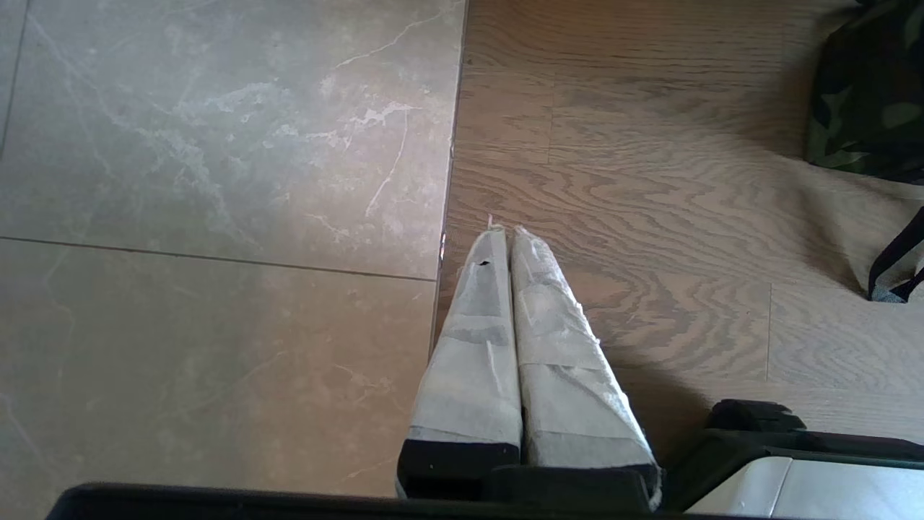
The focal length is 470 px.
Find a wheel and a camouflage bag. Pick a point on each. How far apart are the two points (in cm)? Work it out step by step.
Wheel: pixel (746, 416), depth ≈ 51.1 cm
Camouflage bag: pixel (864, 134), depth ≈ 53.3 cm
Difference across the image ≈ 35.1 cm
Depth difference = 53.3 - 51.1 = 2.2 cm
Distance = √(difference across the image² + depth difference²) = √(35.1² + 2.2²) = 35.2 cm
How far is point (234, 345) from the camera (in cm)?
59.5
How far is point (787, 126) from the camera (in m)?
0.631
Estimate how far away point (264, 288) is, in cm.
60.1
